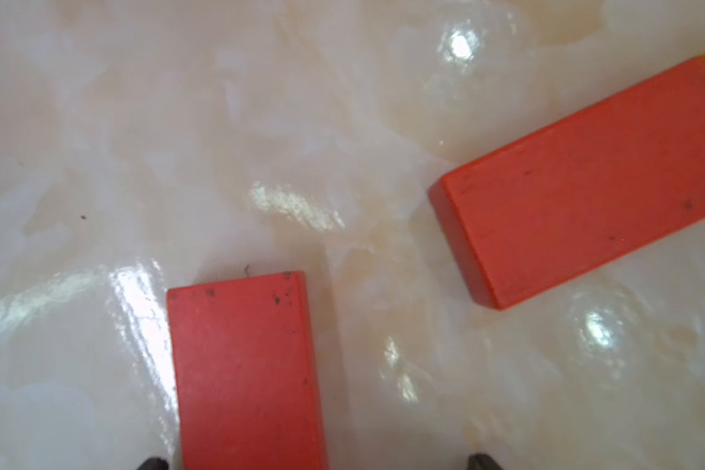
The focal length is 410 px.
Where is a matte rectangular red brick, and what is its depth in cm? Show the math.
Location: (249, 426)
Edge pixels: (179, 441), (323, 424)
Size in the image = √((323 − 179)² + (441 − 424)²) = 145 px
Real size ≈ 3.1 cm
Distance = focal length × real size / size in the image = 410 × 3.1 / 145 = 8.8 cm
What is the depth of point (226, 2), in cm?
10.7
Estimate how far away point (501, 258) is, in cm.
8.8
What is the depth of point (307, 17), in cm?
10.5
